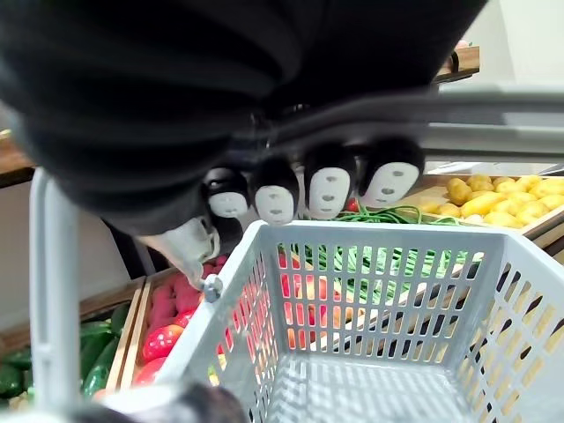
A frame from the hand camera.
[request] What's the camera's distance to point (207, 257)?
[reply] 10.8 cm
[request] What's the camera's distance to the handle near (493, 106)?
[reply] 7.0 cm
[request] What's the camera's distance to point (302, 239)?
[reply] 29.9 cm
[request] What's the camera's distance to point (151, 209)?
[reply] 7.1 cm
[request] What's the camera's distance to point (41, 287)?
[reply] 7.9 cm
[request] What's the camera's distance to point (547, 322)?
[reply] 20.3 cm
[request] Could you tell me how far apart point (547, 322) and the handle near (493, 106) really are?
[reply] 23.1 cm
